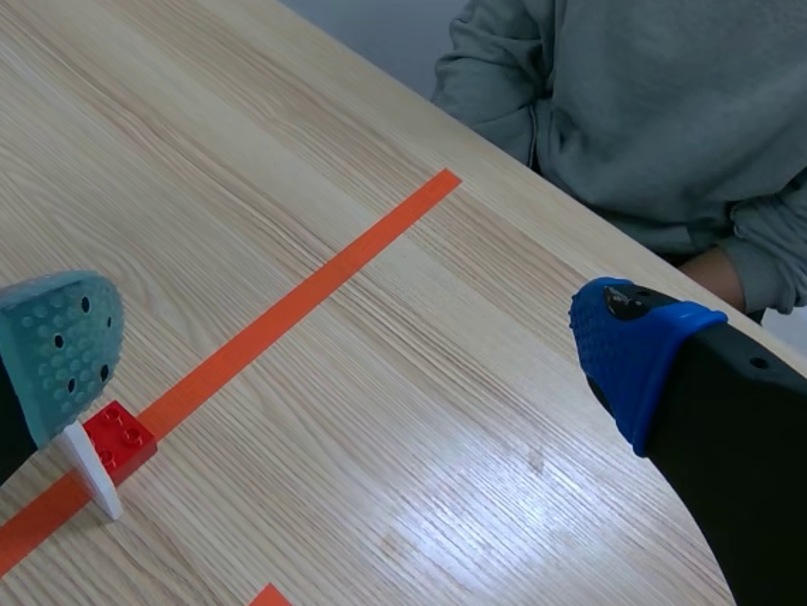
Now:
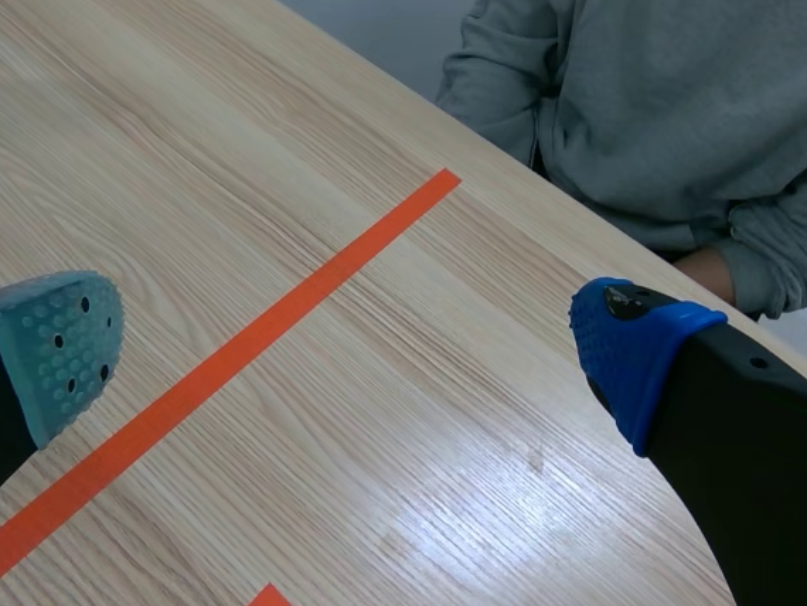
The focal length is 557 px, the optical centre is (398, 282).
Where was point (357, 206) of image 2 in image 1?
[357, 206]
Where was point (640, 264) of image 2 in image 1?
[641, 265]
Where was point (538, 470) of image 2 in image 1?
[539, 471]
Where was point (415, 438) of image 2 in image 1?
[415, 438]
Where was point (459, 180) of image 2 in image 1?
[459, 180]
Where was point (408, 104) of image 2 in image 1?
[408, 104]
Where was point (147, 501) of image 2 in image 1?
[148, 501]
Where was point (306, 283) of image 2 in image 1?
[307, 284]
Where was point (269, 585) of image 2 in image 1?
[270, 585]
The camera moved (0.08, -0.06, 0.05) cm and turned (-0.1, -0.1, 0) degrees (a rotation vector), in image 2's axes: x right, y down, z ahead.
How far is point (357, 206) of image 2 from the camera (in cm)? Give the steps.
Same point in image 1: (357, 206)
Lens distortion: small
Corrected for the turn = (357, 206) rotated by (0.1, 0.1, 0) degrees = (358, 205)
Parallax in x = 358 − 357 = 1 px, too small to triangulate
Depth by eye ≈ 43.5 cm
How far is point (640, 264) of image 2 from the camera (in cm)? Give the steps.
Same point in image 1: (641, 265)
Lens distortion: small
Corrected for the turn = (641, 265) rotated by (0.1, 0.1, 0) degrees = (642, 264)
Parallax in x = 642 − 640 = 2 px, too small to triangulate
Depth by eye ≈ 46.4 cm
